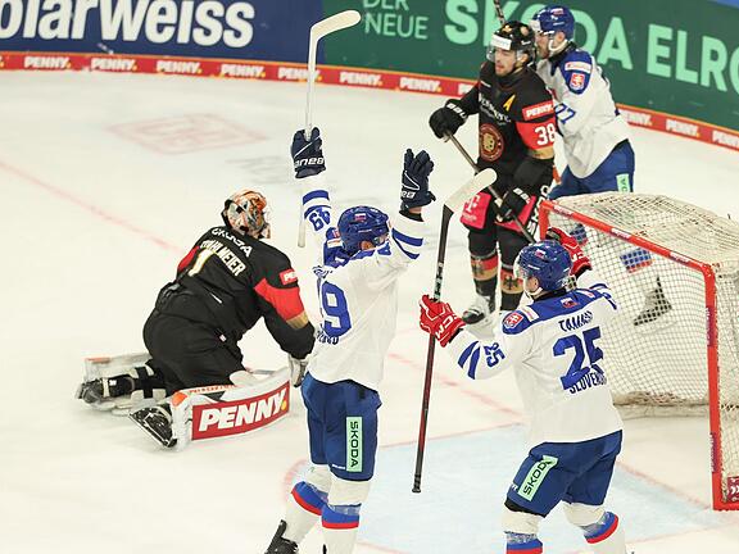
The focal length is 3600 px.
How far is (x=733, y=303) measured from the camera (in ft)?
56.9

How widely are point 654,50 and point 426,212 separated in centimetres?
431

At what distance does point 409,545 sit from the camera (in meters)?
16.1

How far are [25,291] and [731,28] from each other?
8.07 metres

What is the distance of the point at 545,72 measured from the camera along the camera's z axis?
21.5 m

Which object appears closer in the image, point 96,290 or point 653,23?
point 96,290

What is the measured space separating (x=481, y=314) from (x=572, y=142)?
118cm

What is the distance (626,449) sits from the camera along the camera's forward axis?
60.3ft

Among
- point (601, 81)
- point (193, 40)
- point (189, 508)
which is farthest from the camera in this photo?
point (193, 40)

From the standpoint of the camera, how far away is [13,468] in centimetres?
1749

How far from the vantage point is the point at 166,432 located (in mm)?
17872

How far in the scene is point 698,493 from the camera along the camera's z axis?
57.1ft

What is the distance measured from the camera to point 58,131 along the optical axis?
28.8m

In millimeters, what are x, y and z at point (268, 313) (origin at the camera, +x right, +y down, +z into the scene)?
(-518, 188, 18522)

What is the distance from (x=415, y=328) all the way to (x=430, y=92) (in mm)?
9954

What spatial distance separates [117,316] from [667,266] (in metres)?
3.70

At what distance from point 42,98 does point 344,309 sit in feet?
52.7

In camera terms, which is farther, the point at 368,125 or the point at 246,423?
the point at 368,125

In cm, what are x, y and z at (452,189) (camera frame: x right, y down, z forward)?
(62, -66, 2684)

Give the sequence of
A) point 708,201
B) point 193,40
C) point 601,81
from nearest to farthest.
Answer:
point 601,81
point 708,201
point 193,40

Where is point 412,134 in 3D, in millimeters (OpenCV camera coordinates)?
(352, -1172, 29467)

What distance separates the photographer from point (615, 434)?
561 inches

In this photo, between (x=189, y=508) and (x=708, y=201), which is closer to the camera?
(x=189, y=508)
